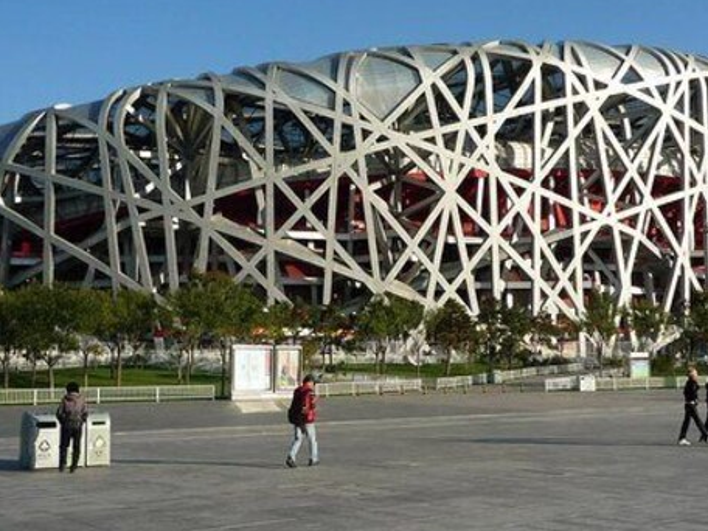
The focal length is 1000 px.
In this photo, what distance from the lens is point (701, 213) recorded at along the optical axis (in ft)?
231

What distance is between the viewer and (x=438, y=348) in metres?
61.1

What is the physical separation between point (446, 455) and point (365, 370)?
118 ft

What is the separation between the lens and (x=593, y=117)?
63357 millimetres

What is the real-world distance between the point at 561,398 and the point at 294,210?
30722 mm

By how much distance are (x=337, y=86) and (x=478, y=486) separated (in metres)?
48.8

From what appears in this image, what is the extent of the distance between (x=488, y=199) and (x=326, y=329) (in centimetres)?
1719

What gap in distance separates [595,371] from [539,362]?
17.3 ft

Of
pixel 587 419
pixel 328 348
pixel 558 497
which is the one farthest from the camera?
pixel 328 348

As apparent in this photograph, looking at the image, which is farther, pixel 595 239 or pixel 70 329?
pixel 595 239

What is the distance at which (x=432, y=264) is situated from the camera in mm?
59039

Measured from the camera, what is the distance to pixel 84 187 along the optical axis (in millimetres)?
57859

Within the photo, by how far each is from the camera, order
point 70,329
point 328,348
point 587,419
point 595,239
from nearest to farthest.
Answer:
point 587,419 < point 70,329 < point 328,348 < point 595,239

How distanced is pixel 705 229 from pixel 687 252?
3.11 meters

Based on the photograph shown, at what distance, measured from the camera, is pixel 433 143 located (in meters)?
59.6

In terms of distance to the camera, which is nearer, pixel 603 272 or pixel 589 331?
pixel 589 331

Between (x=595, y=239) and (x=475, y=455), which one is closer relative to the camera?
(x=475, y=455)

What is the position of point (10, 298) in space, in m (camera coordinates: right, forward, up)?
(-13.54, 40.18, -1.29)

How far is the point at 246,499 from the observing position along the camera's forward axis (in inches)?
457

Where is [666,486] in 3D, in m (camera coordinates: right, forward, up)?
(3.89, 12.31, -2.75)

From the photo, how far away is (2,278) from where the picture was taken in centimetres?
6197

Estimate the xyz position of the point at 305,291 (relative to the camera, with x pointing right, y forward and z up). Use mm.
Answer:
(-3198, 66204, -1669)

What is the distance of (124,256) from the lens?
198ft
